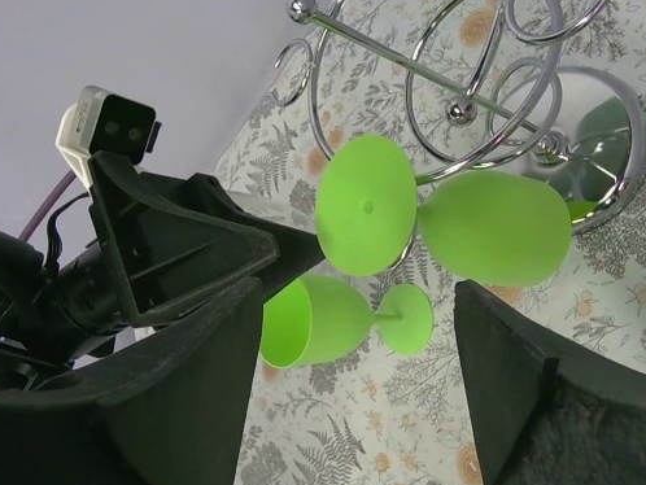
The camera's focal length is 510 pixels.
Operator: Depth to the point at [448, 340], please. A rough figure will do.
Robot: Close to 20 inches.
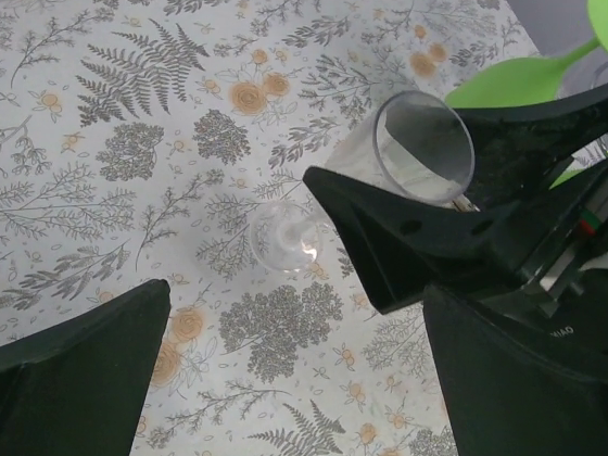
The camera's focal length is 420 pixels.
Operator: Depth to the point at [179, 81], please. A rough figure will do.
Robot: Close to 18 inches.
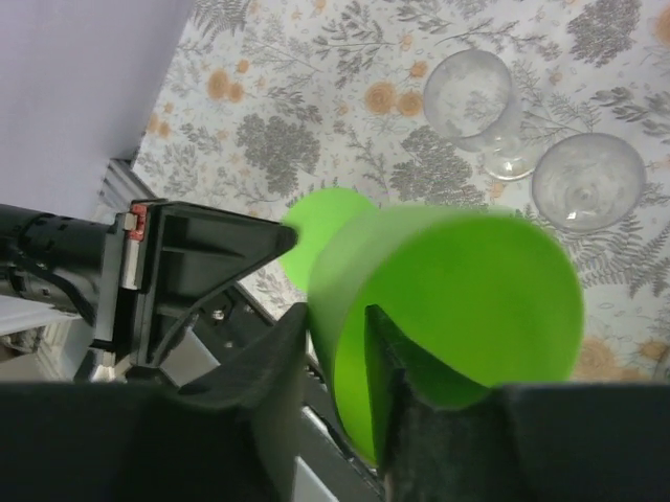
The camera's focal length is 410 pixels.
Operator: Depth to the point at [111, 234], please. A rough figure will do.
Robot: Close to 9 inches.
